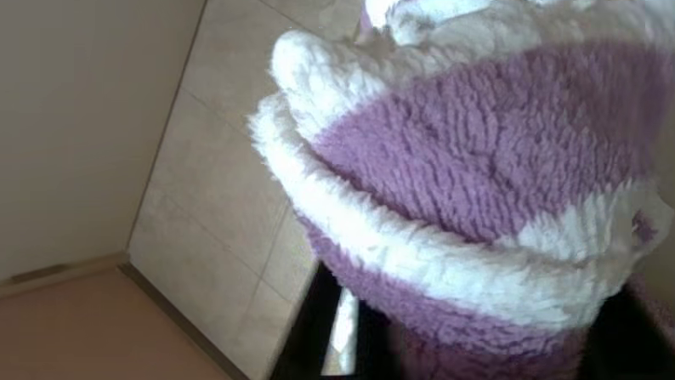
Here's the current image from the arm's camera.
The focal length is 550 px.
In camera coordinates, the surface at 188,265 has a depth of 1.59 metres.
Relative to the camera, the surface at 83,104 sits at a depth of 1.32 metres.
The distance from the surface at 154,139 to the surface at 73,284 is 0.47 metres.
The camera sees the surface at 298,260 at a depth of 1.34 metres.
